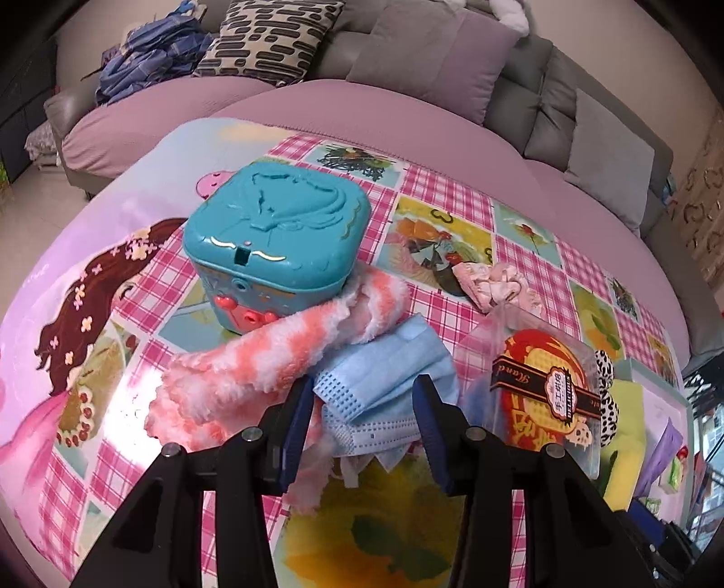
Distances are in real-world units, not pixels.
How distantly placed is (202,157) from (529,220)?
1.485 ft

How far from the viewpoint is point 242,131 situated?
0.314 metres

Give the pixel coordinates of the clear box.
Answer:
[539, 394]

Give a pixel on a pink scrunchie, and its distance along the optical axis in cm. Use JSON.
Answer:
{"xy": [493, 283], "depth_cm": 20.7}

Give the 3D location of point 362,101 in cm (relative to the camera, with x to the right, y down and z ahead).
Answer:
(0.3, -48.2, 50.5)

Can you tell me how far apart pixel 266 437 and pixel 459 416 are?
6.4 centimetres

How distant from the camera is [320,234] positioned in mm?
111

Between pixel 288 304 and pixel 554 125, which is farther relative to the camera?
pixel 554 125

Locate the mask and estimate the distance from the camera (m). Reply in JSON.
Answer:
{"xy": [385, 380], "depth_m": 0.117}

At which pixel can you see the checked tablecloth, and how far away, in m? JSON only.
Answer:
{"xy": [457, 213], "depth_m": 0.295}

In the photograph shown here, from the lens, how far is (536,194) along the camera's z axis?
0.458m

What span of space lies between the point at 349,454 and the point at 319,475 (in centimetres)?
2.5

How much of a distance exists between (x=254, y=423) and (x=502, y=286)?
0.660 feet

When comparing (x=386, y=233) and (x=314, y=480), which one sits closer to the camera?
(x=314, y=480)

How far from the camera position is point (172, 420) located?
123 millimetres

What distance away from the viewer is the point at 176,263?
18.3 cm

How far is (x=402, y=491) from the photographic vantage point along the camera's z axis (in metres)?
0.138

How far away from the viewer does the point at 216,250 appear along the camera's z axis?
100 millimetres

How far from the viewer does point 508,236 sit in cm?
29.8

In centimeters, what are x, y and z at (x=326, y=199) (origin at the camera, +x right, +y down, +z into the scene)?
(-1.6, -5.2, 12.1)

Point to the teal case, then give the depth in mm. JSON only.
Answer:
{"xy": [276, 240], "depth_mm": 105}

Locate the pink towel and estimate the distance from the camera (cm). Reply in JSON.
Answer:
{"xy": [272, 358], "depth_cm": 9.8}

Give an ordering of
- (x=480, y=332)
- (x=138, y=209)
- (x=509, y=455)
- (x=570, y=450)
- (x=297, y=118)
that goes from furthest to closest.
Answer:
(x=297, y=118) → (x=138, y=209) → (x=480, y=332) → (x=570, y=450) → (x=509, y=455)
